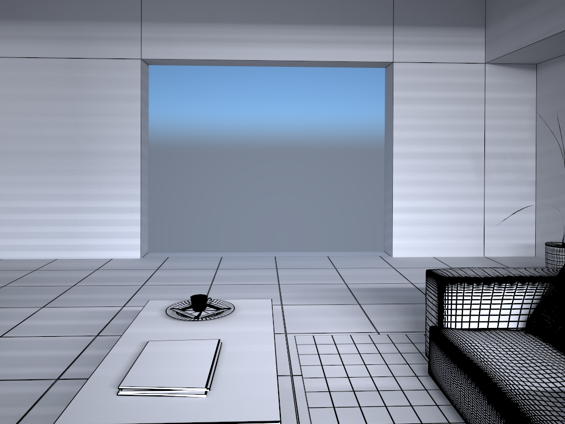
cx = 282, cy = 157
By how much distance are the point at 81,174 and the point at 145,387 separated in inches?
168

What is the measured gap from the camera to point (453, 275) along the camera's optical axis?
8.08 feet

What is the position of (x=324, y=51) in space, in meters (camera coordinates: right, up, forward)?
(0.47, 1.20, 5.50)

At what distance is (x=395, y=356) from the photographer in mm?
2797

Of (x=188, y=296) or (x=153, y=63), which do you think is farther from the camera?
(x=153, y=63)

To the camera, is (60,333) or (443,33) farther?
(443,33)

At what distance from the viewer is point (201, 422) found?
54.9 inches

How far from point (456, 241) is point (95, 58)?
457cm

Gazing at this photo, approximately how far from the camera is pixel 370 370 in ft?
8.58

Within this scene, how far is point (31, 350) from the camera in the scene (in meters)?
2.86

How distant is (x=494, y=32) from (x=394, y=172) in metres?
1.88

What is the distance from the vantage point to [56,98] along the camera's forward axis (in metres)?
5.37

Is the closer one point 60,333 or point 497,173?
point 60,333

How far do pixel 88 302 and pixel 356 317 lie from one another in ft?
6.79

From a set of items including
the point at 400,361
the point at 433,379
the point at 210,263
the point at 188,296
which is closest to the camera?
the point at 433,379

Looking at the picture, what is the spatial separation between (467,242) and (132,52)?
4.36m

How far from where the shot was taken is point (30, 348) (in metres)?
2.90

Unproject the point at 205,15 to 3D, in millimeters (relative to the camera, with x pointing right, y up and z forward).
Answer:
(-861, 1595, 5440)

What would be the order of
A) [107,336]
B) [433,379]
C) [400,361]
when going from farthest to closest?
[107,336], [400,361], [433,379]

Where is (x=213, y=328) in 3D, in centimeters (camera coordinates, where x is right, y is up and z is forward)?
(-30, -75, 215)

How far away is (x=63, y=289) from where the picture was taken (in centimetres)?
417

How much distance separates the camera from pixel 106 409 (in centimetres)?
146

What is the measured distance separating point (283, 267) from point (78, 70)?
122 inches
